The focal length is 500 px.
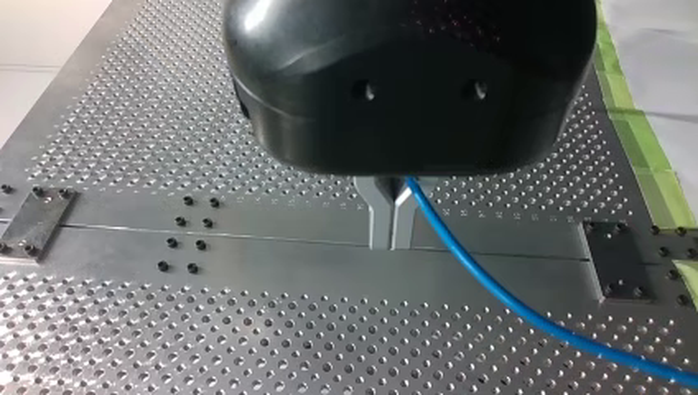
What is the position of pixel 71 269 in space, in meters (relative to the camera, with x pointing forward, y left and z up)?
(0.513, 0.289, -0.057)

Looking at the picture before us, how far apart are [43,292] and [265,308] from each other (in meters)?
0.221

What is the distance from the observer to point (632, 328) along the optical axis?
19.14 inches

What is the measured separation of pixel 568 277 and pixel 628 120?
294 mm

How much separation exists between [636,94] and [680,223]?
24.3 cm

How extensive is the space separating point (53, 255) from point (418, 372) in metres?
0.391

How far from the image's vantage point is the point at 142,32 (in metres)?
0.801

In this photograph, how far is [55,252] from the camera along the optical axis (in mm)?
525

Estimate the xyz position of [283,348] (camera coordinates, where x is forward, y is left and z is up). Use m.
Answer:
(0.464, 0.065, -0.125)

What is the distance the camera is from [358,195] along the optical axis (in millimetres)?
589

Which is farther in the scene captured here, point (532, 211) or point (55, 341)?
point (532, 211)

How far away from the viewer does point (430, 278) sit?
1.690 ft

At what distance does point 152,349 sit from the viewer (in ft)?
1.508

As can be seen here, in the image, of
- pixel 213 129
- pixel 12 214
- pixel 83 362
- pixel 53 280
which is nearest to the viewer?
pixel 83 362

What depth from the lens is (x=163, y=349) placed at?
46.0 centimetres

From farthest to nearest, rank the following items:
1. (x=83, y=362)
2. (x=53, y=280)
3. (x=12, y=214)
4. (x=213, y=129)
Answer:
(x=213, y=129) → (x=12, y=214) → (x=53, y=280) → (x=83, y=362)

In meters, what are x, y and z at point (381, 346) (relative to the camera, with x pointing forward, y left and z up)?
(0.466, -0.025, -0.124)

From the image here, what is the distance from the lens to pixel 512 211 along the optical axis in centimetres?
57.7

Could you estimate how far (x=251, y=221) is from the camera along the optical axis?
0.559 metres

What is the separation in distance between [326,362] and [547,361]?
0.666ft

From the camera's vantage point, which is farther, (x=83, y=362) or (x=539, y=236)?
(x=539, y=236)

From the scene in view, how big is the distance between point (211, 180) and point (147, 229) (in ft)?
0.310
